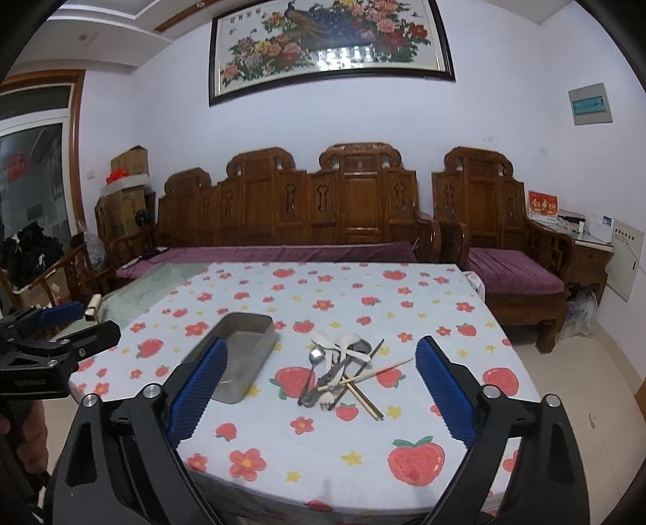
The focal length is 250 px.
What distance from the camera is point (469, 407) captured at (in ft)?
0.207

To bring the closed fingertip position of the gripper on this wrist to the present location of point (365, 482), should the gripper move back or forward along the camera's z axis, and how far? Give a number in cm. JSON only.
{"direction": "forward", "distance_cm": 9.6}

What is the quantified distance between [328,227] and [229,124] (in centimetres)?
110.9

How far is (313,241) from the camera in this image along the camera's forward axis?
62.51 inches

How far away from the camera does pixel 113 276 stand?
142.2 centimetres

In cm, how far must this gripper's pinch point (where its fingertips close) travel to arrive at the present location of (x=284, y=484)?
25.8

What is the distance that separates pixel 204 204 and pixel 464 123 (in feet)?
6.484

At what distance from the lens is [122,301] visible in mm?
733

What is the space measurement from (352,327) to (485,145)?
1.549m

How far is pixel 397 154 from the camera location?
4.497 feet

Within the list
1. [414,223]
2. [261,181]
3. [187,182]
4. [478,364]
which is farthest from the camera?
[187,182]

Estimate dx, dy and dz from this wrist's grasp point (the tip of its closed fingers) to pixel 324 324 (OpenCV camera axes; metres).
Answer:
(0.005, 0.085, 0.446)

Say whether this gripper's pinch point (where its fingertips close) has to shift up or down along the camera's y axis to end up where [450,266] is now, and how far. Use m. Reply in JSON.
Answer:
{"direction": "up", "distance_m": 0.059}

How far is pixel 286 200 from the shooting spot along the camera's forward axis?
62.80 inches

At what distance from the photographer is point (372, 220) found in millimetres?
1489

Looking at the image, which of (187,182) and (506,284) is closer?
(506,284)

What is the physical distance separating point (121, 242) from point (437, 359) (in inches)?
86.49

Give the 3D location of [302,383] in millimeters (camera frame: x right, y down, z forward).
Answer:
(-34, 194, 406)

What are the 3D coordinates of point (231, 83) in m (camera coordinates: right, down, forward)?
(-0.685, -1.435, 1.397)

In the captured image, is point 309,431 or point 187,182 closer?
point 309,431

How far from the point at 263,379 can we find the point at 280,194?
139.2 cm

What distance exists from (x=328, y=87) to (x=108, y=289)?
7.582 ft

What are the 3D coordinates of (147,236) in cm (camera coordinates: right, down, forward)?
(-150.9, -31.1, 175.4)

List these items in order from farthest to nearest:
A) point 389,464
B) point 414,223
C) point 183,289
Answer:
point 414,223 > point 183,289 > point 389,464

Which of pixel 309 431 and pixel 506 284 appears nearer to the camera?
pixel 309 431

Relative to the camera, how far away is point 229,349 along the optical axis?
49.6cm

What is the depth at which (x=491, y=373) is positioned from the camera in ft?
1.173
